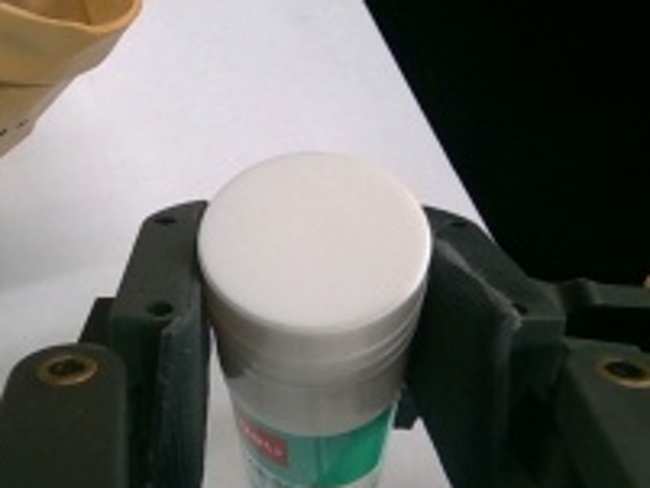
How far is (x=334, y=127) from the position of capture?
15.82 inches

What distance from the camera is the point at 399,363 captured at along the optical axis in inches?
3.91

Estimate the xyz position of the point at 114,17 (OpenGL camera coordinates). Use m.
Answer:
(-0.051, 0.055, -0.166)

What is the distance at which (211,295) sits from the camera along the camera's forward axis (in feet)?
0.293

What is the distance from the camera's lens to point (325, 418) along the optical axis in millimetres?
99

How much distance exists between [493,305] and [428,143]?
1.423ft

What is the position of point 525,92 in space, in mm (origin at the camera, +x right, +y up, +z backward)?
(248, 190, -912)

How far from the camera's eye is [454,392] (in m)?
0.092

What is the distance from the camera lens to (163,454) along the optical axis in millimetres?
80

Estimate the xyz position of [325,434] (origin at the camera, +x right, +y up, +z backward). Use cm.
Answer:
(0.0, -2.8, -10.3)

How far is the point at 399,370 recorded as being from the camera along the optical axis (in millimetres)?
101

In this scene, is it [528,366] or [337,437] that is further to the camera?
[337,437]

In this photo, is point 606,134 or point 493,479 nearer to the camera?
point 493,479

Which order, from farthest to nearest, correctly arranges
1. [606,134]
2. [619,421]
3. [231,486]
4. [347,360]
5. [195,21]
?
[606,134] > [195,21] > [231,486] > [347,360] > [619,421]

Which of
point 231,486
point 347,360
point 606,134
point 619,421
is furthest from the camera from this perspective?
point 606,134

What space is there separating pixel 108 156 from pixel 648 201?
801 mm

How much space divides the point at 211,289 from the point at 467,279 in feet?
0.105

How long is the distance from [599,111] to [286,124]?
0.640 meters

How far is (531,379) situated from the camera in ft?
0.272

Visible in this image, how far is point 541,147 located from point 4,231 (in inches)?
32.45

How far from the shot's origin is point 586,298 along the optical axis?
17.5 centimetres

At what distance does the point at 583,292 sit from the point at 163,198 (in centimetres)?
15.2
